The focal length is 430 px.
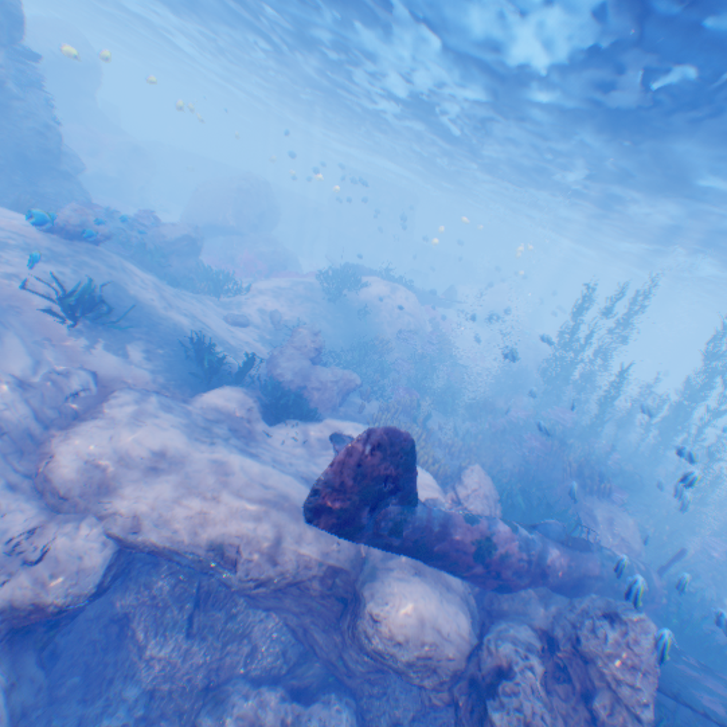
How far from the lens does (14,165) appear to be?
17.3 meters

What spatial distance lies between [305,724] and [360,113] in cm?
3230

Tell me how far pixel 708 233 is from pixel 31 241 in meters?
29.6

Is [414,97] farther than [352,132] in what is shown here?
No

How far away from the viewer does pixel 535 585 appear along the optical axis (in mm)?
8690

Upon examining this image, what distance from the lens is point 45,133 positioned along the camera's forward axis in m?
17.2

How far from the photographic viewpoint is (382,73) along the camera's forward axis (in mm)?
19925

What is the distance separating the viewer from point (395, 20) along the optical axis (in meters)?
14.4

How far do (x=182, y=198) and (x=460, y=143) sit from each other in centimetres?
3085

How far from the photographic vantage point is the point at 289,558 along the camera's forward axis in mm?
7934

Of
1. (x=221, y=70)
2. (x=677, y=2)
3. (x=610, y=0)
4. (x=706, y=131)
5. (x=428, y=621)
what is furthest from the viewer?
(x=221, y=70)

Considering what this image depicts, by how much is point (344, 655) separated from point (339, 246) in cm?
4138

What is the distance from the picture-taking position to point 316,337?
1505cm

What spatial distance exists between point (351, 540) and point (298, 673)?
2934mm

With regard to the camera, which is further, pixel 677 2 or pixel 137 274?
pixel 137 274

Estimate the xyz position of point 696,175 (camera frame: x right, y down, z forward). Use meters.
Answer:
(12.95, -7.31, 15.83)

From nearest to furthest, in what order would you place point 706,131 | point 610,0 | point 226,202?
point 610,0 → point 706,131 → point 226,202

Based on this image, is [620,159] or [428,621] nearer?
[428,621]

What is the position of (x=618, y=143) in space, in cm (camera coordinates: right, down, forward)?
(1002, -865, 1607)

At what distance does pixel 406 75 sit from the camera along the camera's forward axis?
18919mm

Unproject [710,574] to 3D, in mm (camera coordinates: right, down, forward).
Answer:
(12713, 7697, 15449)

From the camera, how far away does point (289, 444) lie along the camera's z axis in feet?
37.0

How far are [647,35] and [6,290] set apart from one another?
624 inches
